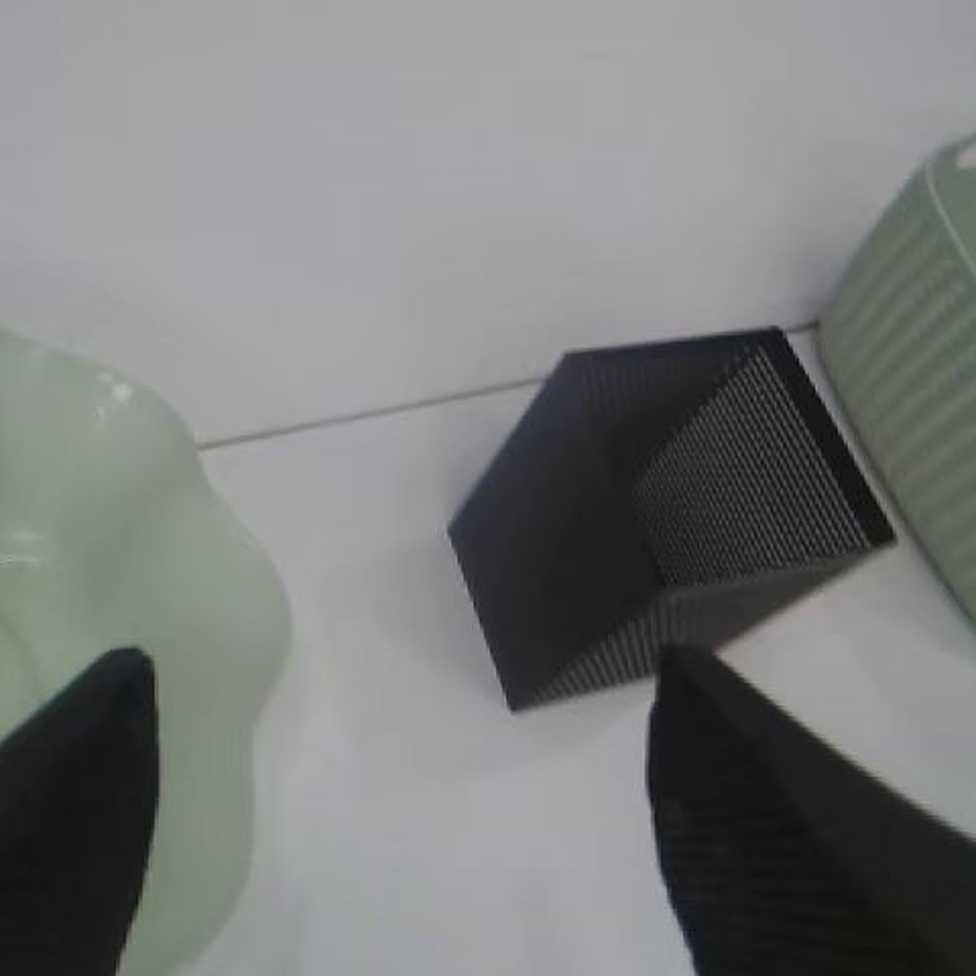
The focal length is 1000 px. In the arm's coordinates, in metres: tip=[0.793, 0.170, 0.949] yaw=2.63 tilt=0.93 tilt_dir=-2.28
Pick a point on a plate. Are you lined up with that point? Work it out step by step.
Plate: pixel (1, 499)
Going straight down, the gripper lands at: (223, 903)
Gap right in the picture: about -0.079 m
Gap up in the picture: about 0.107 m
Picture right, in the arm's axes = (cos(yaw), sin(yaw)) = (cos(2.63), sin(2.63)) = (-0.872, 0.490)
Picture up, in the arm's axes = (-sin(yaw), cos(yaw)) = (-0.490, -0.872)
Move = gap right * picture right + gap up * picture up = -0.079 * (-0.872, 0.490) + 0.107 * (-0.490, -0.872) = (0.016, -0.132) m
Target = tip + move = (0.793, 0.170) + (0.016, -0.132) = (0.809, 0.038) m
Distance to move = sqrt(0.016^2 + (-0.132)^2) = 0.133 m
Lined up (within 0.02 m)? 0.133 >= 0.02, so no
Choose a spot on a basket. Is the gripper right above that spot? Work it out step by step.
Basket: pixel (930, 320)
Going straight down, the gripper lands at: (223, 903)
Gap right in the picture: about 0.227 m
Gap up in the picture: about 0.195 m
Picture right, in the arm's axes = (cos(yaw), sin(yaw)) = (cos(2.63), sin(2.63)) = (-0.872, 0.490)
Picture up, in the arm's axes = (-sin(yaw), cos(yaw)) = (-0.490, -0.872)
Move = gap right * picture right + gap up * picture up = 0.227 * (-0.872, 0.490) + 0.195 * (-0.490, -0.872) = (-0.293, -0.059) m
Target = tip + move = (0.793, 0.170) + (-0.293, -0.059) = (0.500, 0.111) m
Distance to move = sqrt((-0.293)^2 + (-0.059)^2) = 0.299 m
Lined up (within 0.02 m)? 0.299 >= 0.02, so no
